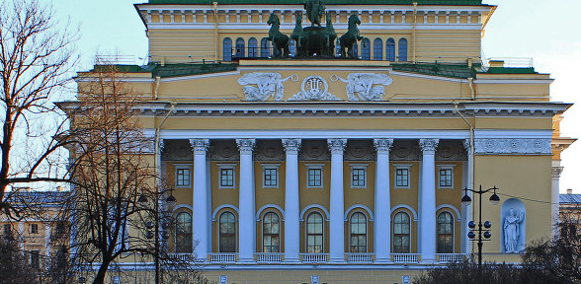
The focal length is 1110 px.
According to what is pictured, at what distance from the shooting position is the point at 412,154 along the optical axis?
67.6 m

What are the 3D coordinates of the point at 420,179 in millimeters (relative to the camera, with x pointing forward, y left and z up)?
(67164, -7919, -2314)

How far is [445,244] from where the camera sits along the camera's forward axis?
66.9 m

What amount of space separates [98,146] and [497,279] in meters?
16.1

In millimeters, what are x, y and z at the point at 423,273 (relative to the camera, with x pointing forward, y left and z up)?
(58576, -7077, -7023)

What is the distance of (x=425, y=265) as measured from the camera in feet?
213

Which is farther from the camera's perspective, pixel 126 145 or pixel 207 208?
pixel 207 208

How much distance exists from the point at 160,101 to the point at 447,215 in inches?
731

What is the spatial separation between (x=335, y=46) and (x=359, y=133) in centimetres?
646

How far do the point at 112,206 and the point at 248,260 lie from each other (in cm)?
2173

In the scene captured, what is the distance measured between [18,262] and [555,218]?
39.6m

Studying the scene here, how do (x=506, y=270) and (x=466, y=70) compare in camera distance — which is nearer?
(x=506, y=270)

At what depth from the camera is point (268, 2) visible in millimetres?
72079

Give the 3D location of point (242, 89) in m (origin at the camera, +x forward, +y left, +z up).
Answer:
(65.36, 2.80, 3.10)

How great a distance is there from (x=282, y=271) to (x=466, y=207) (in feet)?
38.1

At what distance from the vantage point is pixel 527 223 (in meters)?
64.5

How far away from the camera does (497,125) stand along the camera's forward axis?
213 feet

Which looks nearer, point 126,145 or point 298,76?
point 126,145

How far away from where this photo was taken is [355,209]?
6774 cm

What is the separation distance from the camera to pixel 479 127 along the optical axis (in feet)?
213

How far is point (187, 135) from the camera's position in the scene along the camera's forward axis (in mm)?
65514
